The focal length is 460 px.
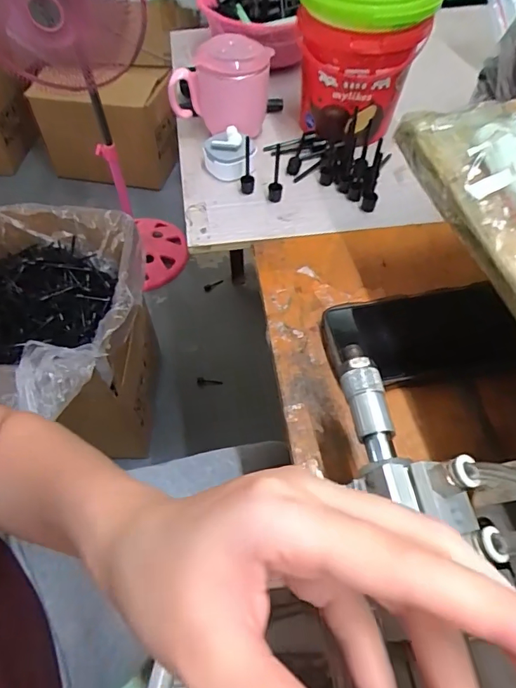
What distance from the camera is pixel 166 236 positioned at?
1.416 metres

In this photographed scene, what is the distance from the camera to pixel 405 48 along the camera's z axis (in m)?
0.445

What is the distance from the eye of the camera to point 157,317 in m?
1.296

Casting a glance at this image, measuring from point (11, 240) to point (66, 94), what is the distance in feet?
2.278

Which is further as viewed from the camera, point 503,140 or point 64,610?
point 64,610

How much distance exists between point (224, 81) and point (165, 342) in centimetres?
86.2

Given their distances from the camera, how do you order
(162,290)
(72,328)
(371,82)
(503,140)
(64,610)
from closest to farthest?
(503,140) → (64,610) → (371,82) → (72,328) → (162,290)

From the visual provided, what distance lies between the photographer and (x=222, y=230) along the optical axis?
1.509 ft

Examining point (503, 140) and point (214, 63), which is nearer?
point (503, 140)

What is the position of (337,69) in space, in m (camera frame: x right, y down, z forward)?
(0.080, -0.279, 0.462)

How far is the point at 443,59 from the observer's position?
0.726 meters

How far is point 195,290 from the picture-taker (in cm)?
134.4

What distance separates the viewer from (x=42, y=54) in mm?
854

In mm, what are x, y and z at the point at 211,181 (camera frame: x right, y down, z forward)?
(-53, -184, 508)

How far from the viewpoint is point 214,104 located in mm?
509

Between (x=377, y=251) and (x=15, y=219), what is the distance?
0.756 m

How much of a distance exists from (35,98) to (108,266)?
2.995 ft

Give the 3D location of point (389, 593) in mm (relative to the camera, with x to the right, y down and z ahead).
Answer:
(33, 63, 123)

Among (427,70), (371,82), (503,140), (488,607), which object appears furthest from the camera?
(427,70)

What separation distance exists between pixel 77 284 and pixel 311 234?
0.588 meters

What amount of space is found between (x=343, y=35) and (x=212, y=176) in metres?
0.185

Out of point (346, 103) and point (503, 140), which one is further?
point (346, 103)

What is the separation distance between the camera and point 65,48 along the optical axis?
2.688ft
